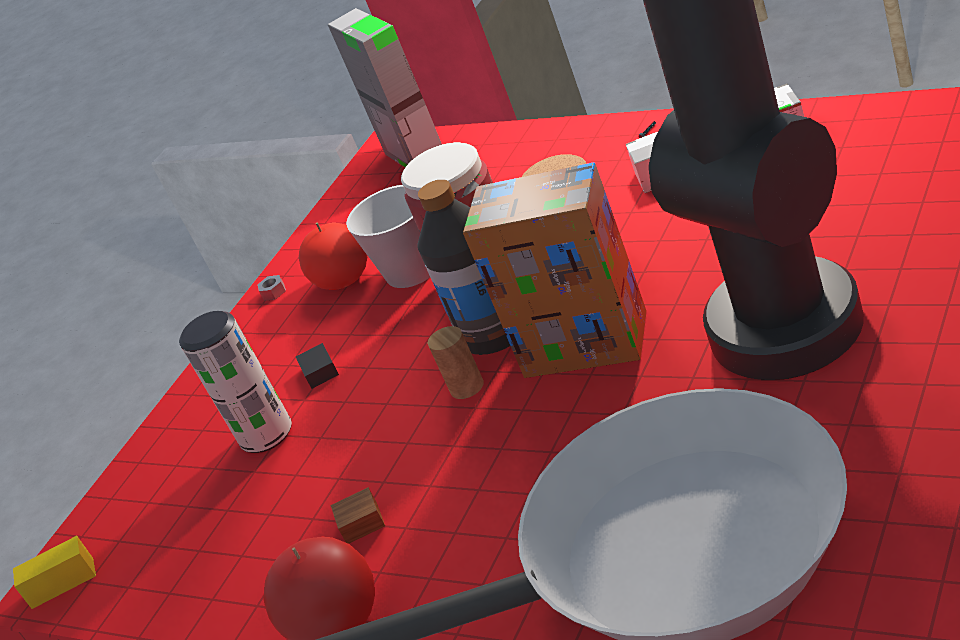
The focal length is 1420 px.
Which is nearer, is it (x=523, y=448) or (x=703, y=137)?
(x=703, y=137)

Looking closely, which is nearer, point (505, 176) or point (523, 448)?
point (523, 448)

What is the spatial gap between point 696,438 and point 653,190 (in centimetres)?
19.7

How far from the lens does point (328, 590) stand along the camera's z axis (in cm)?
104.3

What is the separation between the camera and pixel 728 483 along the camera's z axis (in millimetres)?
1076

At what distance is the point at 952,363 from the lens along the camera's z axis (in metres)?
1.101

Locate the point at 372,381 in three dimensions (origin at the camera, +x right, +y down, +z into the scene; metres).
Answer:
(-0.101, 0.058, 1.344)

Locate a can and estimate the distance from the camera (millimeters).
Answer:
[235,381], 1263 millimeters

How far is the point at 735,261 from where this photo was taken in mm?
1121

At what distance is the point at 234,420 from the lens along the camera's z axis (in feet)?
4.228

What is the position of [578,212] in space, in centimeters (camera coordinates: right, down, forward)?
(7.9, -8.6, 114.5)

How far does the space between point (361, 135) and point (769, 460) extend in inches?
105.20

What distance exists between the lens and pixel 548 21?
10.078ft

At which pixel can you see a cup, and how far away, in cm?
(390, 244), 140.9 cm

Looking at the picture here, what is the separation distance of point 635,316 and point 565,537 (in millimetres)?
243

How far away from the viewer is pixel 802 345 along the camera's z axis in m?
1.127

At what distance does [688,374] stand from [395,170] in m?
0.581

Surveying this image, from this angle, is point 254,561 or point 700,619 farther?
point 254,561

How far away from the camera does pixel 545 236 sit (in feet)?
3.825
